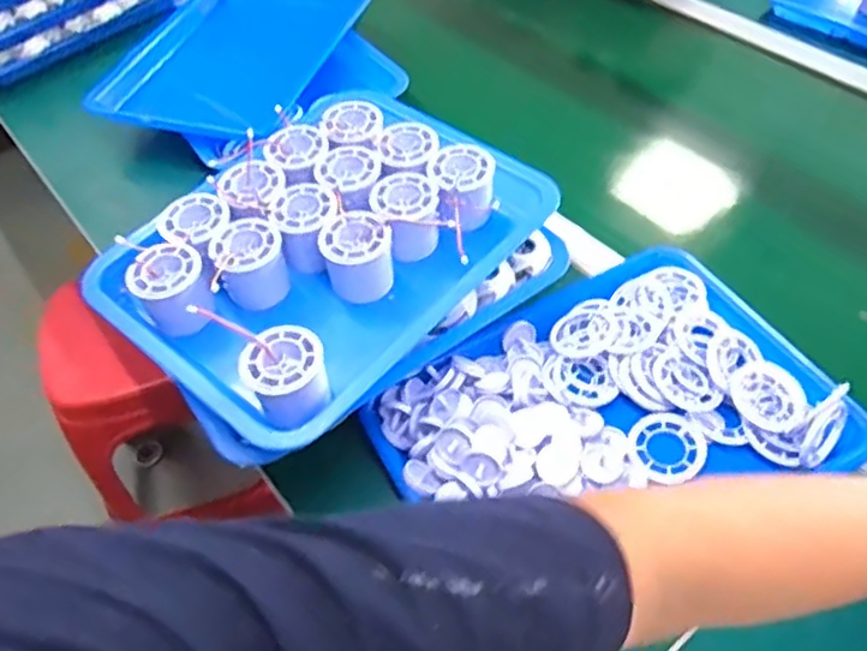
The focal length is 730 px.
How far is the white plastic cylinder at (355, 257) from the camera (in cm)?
58.7
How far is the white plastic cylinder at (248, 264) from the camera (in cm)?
59.0
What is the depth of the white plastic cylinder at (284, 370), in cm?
51.3
